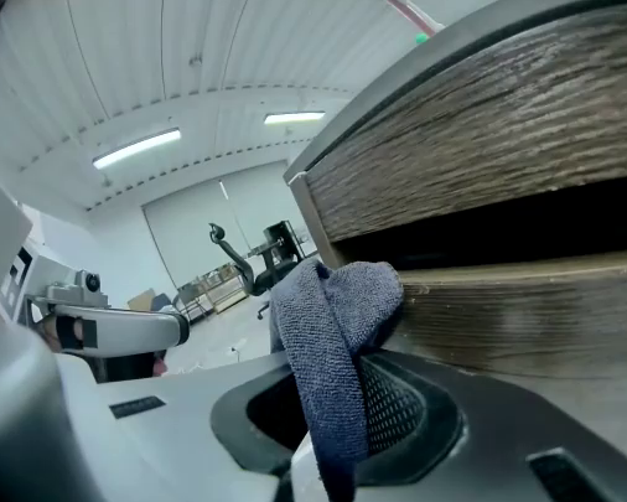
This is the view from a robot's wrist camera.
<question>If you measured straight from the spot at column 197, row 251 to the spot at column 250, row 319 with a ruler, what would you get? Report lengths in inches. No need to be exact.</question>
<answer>90 inches</answer>
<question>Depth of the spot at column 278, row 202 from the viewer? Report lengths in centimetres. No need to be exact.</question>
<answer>439 centimetres</answer>
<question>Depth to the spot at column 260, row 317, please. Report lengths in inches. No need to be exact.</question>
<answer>79 inches</answer>
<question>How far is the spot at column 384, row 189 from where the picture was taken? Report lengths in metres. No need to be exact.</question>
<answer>0.08 metres</answer>
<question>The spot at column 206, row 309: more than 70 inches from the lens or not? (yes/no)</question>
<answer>yes</answer>
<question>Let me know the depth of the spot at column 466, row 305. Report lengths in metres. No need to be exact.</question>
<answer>0.07 metres</answer>
